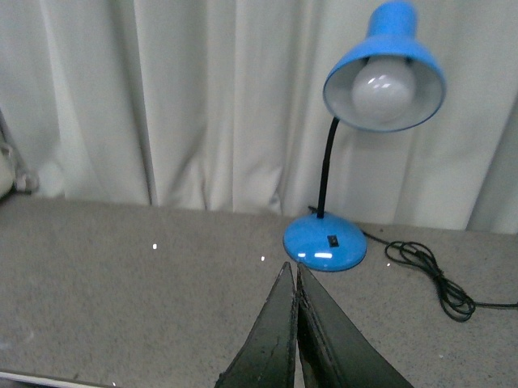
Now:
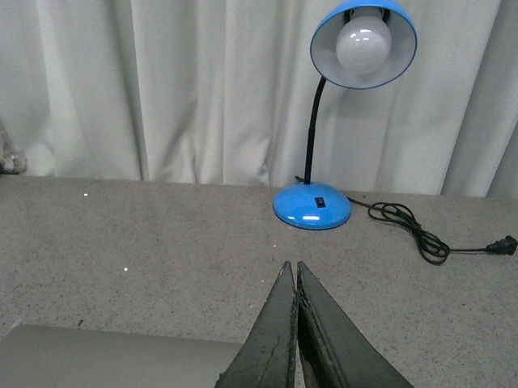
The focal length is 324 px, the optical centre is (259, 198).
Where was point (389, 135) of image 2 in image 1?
[411, 166]
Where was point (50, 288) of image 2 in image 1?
[48, 333]
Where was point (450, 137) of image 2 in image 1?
[479, 171]
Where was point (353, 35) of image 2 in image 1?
[371, 81]
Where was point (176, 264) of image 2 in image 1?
[178, 309]
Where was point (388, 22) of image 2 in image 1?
[411, 65]
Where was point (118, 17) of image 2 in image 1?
[125, 43]
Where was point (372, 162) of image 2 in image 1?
[392, 194]
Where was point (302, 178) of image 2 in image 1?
[315, 208]
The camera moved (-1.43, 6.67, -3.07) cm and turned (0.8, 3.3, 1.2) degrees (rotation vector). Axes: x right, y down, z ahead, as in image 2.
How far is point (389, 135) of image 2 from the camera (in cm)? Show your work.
Same point in image 1: (411, 166)
Lens distortion: small
With the camera's turn undone = (411, 166) rotated by (-0.8, -3.3, -1.2) degrees = (388, 168)
Disparity in y = 168 − 135 = 33 px
Pixels from centre = 168 − 198 = -30 px
Depth = (focal length × move down − pixels from centre × move ahead) / disparity = (324 × 6.67 − (-30) × (-3.07)) / 33 = (2161.08 − 92.1) / 33 = 2068.98 / 33 = 62.7 cm
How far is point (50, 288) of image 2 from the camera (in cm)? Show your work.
Same point in image 1: (48, 333)
Lens distortion: small
With the camera's turn undone = (48, 333) rotated by (-0.8, -3.3, -1.2) degrees = (22, 349)
Disparity in y = 349 − 288 = 61 px
Pixels from centre = 349 − 198 = 151 px
Depth = (focal length × move down − pixels from centre × move ahead) / disparity = (324 × 6.67 − 151 × (-3.07)) / 61 = (2161.08 − (-463.57)) / 61 = 2624.65 / 61 = 43.0 cm
